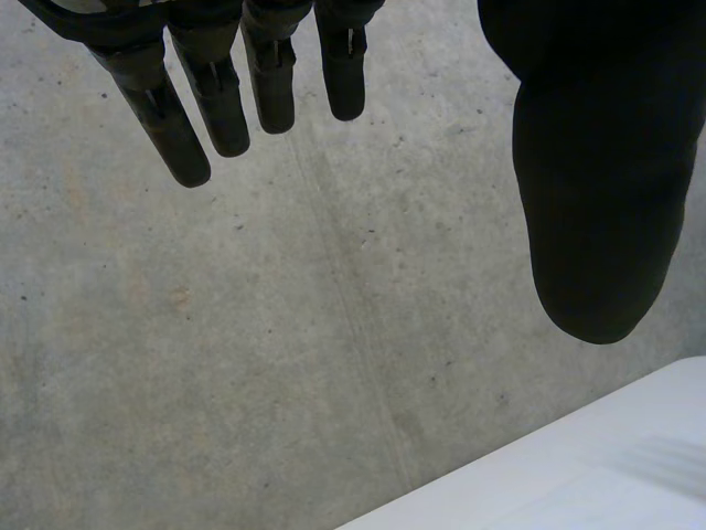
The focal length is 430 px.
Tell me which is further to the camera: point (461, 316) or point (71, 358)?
point (461, 316)

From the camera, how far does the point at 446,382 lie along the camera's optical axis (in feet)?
2.441

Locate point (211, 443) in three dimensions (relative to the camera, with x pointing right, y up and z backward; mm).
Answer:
(-211, -257, -635)

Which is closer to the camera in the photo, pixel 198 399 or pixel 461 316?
pixel 198 399

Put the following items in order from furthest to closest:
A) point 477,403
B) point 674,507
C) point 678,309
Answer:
point 678,309 → point 477,403 → point 674,507

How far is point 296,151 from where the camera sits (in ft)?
2.410

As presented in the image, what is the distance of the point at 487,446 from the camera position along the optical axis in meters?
0.746

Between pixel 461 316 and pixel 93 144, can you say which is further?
pixel 461 316

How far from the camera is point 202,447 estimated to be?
63.1 cm

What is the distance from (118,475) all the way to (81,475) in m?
0.047

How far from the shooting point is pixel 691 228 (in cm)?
94.1

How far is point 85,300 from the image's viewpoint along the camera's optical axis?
0.619m

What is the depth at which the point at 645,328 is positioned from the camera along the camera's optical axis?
870 millimetres

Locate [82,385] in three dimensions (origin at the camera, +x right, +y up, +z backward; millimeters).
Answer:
(-382, -165, -603)

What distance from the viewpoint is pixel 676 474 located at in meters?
0.514

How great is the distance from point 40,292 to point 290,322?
0.357 metres

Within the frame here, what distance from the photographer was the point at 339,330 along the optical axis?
0.709 m

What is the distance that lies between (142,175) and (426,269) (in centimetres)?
48.7

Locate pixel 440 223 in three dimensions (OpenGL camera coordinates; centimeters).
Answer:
(15.7, 8.2, -78.5)

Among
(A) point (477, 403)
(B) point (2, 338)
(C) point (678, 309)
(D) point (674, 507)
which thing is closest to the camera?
(D) point (674, 507)

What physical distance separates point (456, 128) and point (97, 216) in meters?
0.634

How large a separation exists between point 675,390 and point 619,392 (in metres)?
0.095

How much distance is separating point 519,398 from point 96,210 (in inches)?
30.07
